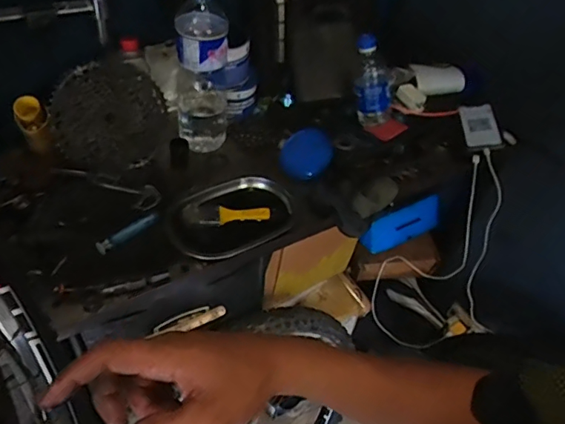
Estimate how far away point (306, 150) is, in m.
0.95
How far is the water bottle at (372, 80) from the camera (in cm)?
94.0
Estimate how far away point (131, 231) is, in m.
0.79
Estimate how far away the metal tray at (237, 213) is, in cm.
84.8
